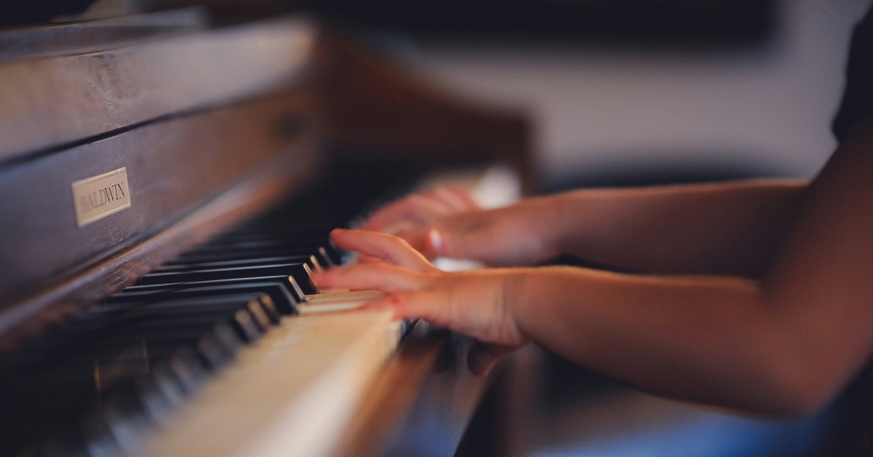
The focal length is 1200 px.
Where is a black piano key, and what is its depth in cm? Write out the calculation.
Location: (220, 290)
Opposite edges: (110, 297), (289, 294)
Size in the image = sqrt((289 - 110)^2 + (297 - 294)^2) = 179 px
True size ≈ 8.8 cm
Depth = focal length * true size / size in the image = 1200 * 8.8 / 179 = 59.0 cm
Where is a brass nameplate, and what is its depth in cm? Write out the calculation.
Location: (100, 196)
Opposite edges: (76, 212), (126, 179)
Size in the image = sqrt((126 - 76)^2 + (212 - 179)^2) = 60 px
True size ≈ 3.0 cm
Depth = focal length * true size / size in the image = 1200 * 3.0 / 60 = 60.0 cm
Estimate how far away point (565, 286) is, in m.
0.606
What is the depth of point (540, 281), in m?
0.609
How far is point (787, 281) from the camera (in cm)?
57.2
